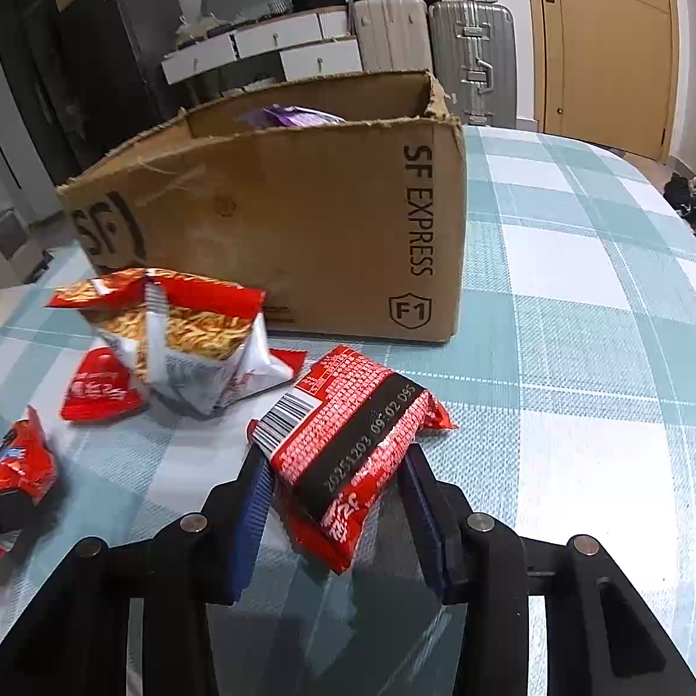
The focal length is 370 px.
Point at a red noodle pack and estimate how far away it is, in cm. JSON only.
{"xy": [336, 437], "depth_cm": 11.0}
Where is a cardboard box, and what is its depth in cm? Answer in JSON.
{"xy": [346, 220], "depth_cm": 12.1}
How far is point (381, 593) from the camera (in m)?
0.105
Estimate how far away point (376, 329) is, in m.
0.164
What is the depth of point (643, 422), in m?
0.118
